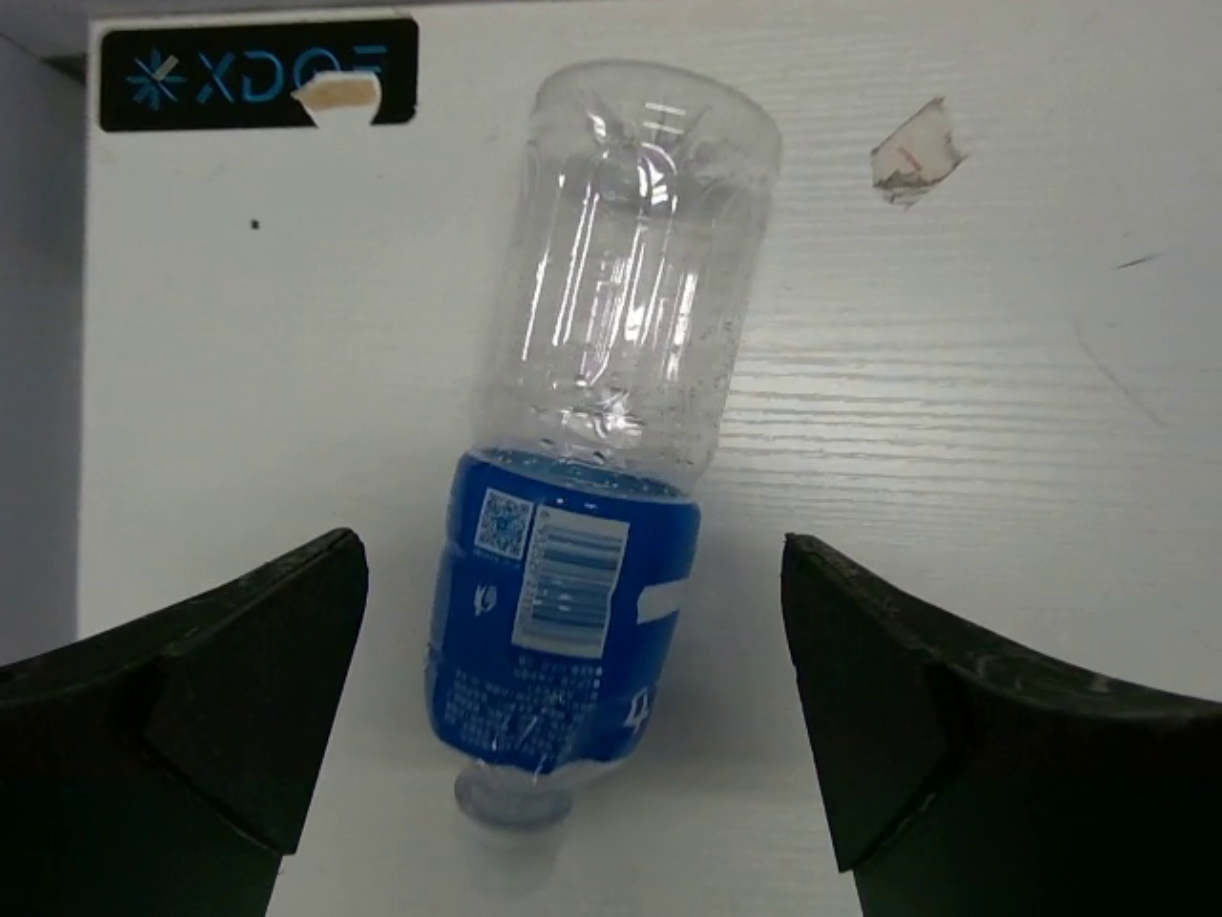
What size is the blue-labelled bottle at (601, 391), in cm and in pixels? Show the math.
Actual span: about 23.0 cm
Opposite edges: (507, 828), (671, 70)
Span in pixels = sqrt((671 - 507)^2 + (828 - 70)^2) = 776 px
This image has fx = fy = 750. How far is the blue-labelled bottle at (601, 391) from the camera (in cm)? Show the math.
Distance from the camera = focal length * actual span / span in pixels = 750 * 23.0 / 776 = 22.2 cm
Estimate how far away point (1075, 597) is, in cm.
21.2
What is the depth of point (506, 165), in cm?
22.9
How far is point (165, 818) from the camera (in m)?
0.082
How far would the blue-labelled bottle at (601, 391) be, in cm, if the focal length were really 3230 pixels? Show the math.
Distance from the camera = focal length * actual span / span in pixels = 3230 * 23.0 / 776 = 95.7 cm
